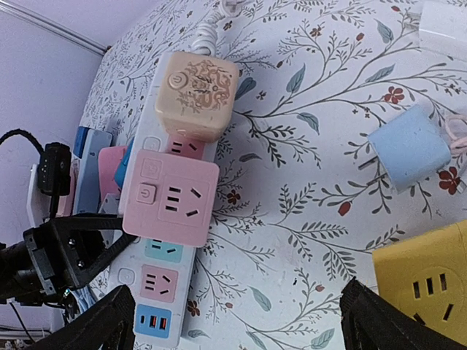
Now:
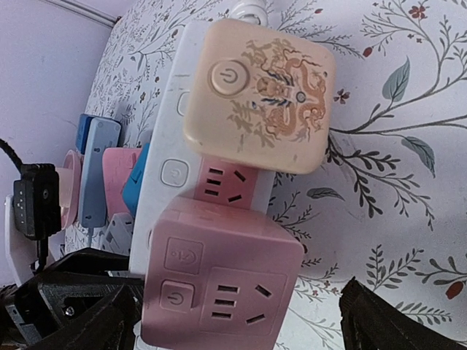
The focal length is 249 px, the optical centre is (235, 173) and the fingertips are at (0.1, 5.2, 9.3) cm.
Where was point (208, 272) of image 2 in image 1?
[164, 178]
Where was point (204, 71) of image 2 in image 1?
[165, 78]
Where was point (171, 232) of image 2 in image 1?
[145, 155]
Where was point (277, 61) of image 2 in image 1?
[203, 71]
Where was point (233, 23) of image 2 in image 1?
[180, 53]
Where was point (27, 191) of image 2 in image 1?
[50, 159]
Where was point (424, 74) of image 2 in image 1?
[314, 72]
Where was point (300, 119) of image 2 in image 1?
[214, 99]
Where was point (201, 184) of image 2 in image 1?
[168, 150]
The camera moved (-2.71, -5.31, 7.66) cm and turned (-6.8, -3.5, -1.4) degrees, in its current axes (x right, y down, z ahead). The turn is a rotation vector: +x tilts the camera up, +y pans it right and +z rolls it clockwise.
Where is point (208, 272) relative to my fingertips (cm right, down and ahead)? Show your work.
Same point in image 1: (164, 178)
Lens distortion: small
Without the rotation = (164, 178) rotated by (6.8, 3.5, 1.4) degrees = (180, 147)
Parallax in y = 147 - 272 = -125 px
Pixels from centre = 147 - 173 = -26 px
Depth = (focal length * move down - pixels from centre * move ahead) / parallax = (249 * (-5.31) - (-26) * 7.66) / (-125) = (-1322.19 - (-199.16)) / (-125) = -1123.03 / (-125) = 9.0 cm
Right of the camera = (x - centre x) * depth / focal length = (208 - 235) * 9.0 / 249 = -1.0 cm
Down from the camera = (y - centre y) * depth / focal length = (272 - 173) * 9.0 / 249 = 3.6 cm
Offset = (right, down, depth) - fingertips = (-1.0, 3.6, 9.0) - (0.1, 5.2, 9.3) = (-1.1, -1.6, -0.3) cm
Would closing now pinch that exact spot? maybe
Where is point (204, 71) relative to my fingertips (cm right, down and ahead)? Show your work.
Same point in image 1: (165, 78)
Lens distortion: too large to triangulate
Depth by eye: about 8.5 cm
Right of the camera: about -1.1 cm
Down from the camera: about -3.7 cm
Offset = (right, down, depth) - fingertips = (-1.1, -3.7, 8.5) - (0.1, 5.2, 9.3) = (-1.2, -8.9, -0.8) cm
Would closing now pinch that exact spot? no
